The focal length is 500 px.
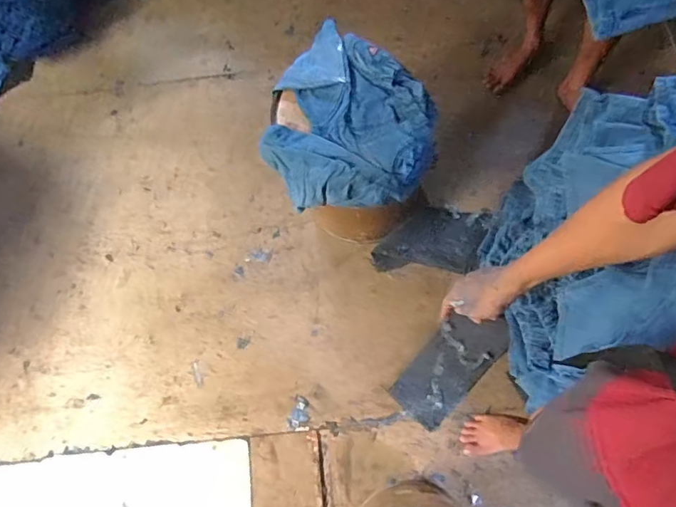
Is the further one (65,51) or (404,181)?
(65,51)

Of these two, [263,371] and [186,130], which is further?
[186,130]

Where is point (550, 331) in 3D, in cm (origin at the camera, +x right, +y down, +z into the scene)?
(56.2, 20.5, 129.6)

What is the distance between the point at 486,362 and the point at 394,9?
1.46 meters

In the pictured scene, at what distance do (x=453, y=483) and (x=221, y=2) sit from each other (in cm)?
194.9

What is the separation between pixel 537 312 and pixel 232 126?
1.20 meters

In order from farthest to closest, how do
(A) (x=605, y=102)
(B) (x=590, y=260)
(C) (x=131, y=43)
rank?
(C) (x=131, y=43)
(A) (x=605, y=102)
(B) (x=590, y=260)

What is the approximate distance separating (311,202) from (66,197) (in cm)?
107.2

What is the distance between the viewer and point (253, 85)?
1855 millimetres

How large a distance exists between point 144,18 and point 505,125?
144.1 centimetres

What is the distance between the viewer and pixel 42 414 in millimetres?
1531

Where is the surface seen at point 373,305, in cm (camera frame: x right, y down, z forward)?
(11.4, 16.2, 155.1)

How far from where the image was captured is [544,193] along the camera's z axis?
1.17 m

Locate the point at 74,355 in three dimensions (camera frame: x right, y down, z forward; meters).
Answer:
(-0.793, 0.310, 1.569)

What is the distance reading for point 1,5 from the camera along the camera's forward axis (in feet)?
5.79

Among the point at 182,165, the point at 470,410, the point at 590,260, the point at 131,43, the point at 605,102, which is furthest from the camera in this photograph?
the point at 131,43

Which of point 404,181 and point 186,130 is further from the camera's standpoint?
point 186,130

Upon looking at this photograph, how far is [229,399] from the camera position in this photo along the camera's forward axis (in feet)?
4.87

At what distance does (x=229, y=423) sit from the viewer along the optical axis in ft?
4.79

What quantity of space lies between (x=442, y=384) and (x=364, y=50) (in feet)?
3.04

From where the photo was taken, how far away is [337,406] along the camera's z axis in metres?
1.46

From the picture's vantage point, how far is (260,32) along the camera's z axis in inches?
80.05

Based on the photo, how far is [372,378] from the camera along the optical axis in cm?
147.2
